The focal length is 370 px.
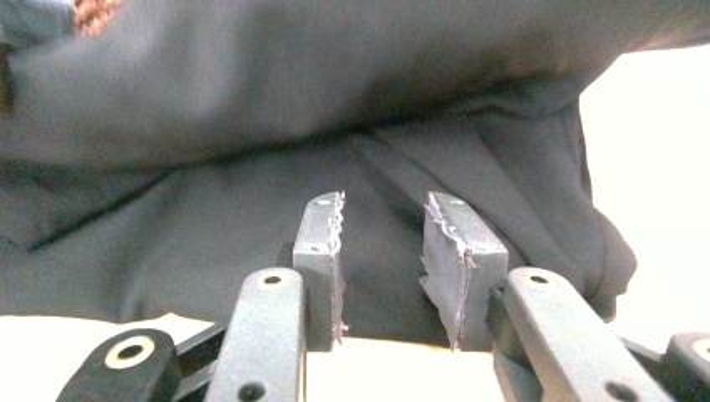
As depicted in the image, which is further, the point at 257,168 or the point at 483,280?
the point at 257,168

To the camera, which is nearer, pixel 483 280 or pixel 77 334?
pixel 483 280

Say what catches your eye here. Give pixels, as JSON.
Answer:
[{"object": "garment", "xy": [252, 124]}]

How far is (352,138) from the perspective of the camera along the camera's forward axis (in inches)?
5.53

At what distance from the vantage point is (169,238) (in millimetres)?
150

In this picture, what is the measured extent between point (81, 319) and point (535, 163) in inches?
8.02

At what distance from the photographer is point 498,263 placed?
73mm

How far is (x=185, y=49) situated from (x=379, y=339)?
10.2cm

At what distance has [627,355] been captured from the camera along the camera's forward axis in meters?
0.051

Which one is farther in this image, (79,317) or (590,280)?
(79,317)

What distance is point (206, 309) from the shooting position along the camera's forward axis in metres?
0.139

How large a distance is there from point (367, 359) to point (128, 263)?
0.362 ft

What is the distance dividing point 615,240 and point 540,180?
3.0 cm

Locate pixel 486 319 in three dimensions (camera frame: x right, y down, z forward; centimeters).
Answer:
(2.8, 2.5, 7.7)

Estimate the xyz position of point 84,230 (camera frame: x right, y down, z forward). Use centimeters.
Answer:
(-11.2, 1.2, 15.0)

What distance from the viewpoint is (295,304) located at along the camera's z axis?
6.3cm

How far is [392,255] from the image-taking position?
12.3 cm

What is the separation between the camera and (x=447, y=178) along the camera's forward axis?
0.418 feet
